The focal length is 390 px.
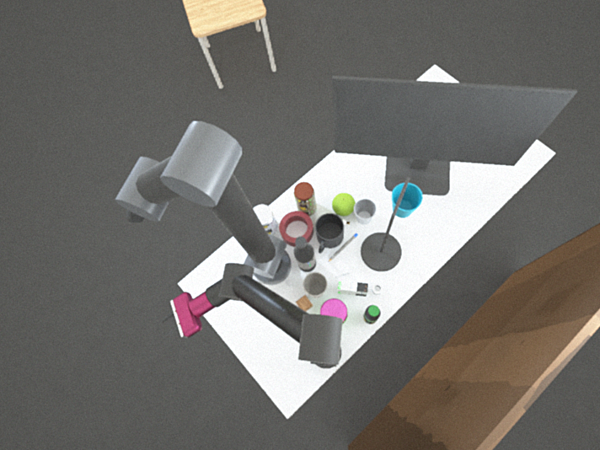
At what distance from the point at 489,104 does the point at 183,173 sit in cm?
78.7

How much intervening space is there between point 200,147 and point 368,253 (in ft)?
2.514

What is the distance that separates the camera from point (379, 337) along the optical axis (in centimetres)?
205.2

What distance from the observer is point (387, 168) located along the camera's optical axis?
4.495 ft

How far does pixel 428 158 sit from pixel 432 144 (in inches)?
3.13

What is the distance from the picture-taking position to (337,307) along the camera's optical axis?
1195 mm

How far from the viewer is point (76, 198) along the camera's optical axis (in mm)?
2527

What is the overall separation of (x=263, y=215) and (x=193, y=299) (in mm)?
394

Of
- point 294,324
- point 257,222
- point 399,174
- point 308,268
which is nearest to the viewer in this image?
point 294,324

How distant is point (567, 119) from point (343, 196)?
6.415 ft

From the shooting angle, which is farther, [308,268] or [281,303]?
[308,268]

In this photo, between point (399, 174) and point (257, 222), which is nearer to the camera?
point (257, 222)

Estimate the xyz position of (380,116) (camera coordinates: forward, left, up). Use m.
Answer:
(1.101, -0.225, 0.301)

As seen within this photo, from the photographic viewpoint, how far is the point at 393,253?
125.9cm

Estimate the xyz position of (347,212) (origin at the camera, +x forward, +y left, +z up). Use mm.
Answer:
(1285, -156, 39)

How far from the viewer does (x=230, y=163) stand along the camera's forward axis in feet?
2.191

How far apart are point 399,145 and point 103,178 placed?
2052mm

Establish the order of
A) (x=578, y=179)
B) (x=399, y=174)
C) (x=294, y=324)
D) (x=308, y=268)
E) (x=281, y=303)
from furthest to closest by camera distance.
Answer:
(x=578, y=179), (x=399, y=174), (x=308, y=268), (x=281, y=303), (x=294, y=324)

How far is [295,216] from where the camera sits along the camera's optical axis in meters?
1.311

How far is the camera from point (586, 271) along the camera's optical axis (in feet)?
3.449

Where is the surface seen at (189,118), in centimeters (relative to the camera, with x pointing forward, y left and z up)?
(266.0, 73.1, 70.3)

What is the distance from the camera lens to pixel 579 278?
1.057 meters
